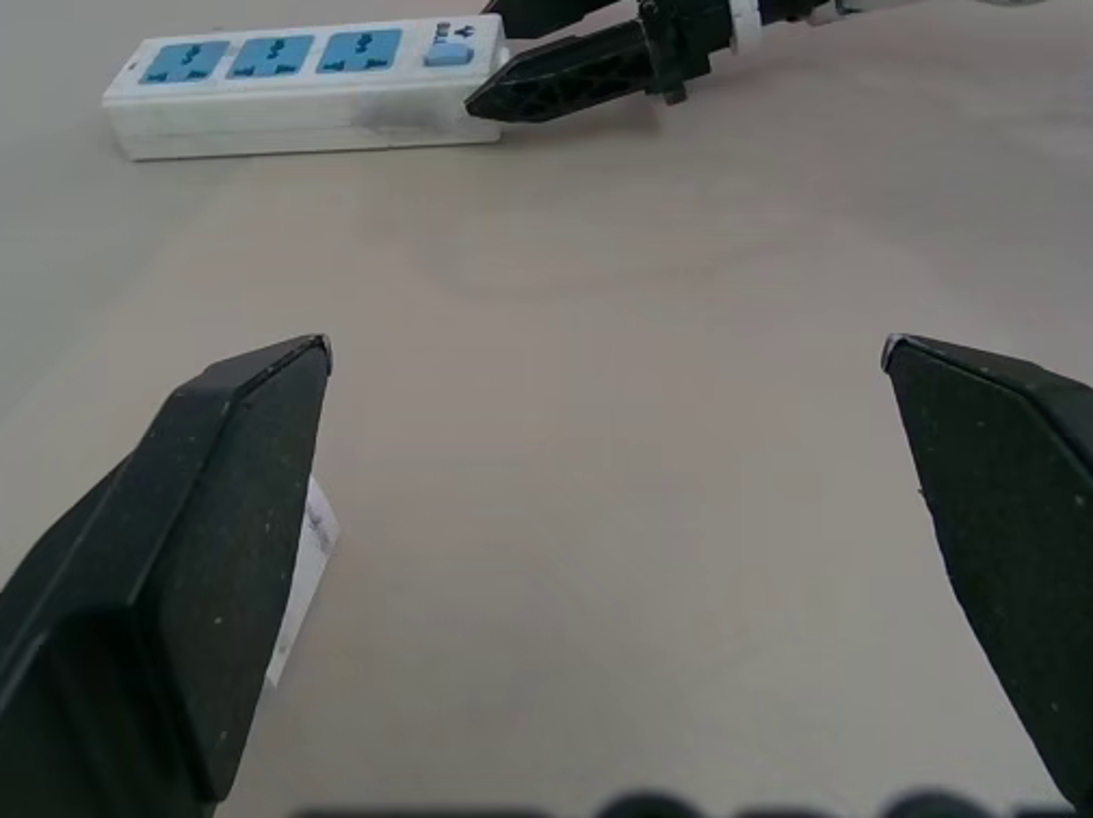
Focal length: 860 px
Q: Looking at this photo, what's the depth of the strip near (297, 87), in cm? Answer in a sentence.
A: The distance between the lens and the strip near (297, 87) is 35 centimetres.
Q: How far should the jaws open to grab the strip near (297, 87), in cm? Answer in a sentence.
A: The real width of the strip near (297, 87) is roughly 6 centimetres.
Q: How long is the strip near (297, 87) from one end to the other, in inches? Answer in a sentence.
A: The object referred to as the strip near (297, 87) is roughly 6 inches long.
